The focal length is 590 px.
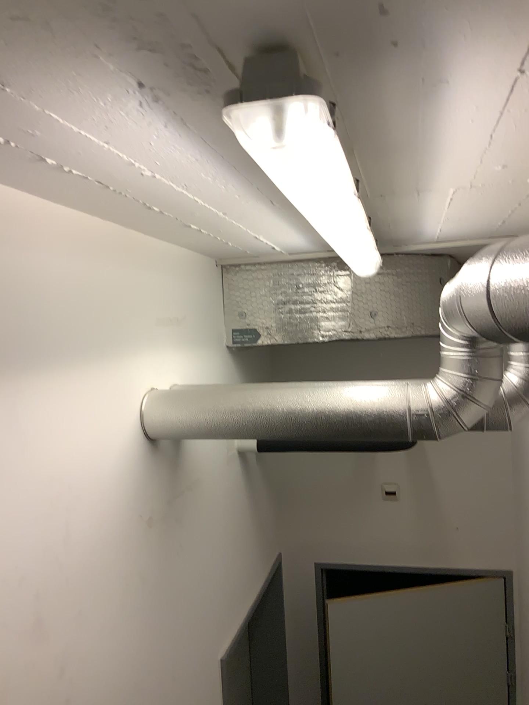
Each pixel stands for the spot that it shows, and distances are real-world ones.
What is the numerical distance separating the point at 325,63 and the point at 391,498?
2.73 metres

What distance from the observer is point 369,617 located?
2814 millimetres

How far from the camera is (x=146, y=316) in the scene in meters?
1.70

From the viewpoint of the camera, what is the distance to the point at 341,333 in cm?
232

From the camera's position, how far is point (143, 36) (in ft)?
1.88

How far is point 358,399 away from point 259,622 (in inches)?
81.9

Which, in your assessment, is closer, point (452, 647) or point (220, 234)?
point (220, 234)

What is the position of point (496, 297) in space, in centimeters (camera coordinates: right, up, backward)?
(30, 6, -75)

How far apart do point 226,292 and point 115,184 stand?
4.14 feet

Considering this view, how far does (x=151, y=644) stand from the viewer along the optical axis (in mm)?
1611

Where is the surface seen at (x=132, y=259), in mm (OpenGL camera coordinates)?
(-364, 239, -1632)

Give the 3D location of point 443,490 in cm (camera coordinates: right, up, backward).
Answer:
(93, -75, -302)

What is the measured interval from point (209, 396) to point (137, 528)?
402 mm

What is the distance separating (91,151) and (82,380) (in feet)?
1.97

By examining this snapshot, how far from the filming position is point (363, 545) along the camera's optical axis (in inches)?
123

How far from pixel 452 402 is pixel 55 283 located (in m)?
0.95

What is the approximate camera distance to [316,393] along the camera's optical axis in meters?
1.54

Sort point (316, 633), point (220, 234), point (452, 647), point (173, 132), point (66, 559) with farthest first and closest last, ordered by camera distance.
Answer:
point (316, 633) → point (452, 647) → point (220, 234) → point (66, 559) → point (173, 132)

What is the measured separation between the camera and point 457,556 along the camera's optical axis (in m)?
3.02

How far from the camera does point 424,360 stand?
10.0ft

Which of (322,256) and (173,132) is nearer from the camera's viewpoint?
(173,132)

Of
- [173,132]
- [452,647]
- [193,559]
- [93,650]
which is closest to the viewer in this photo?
[173,132]

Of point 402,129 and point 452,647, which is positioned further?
point 452,647
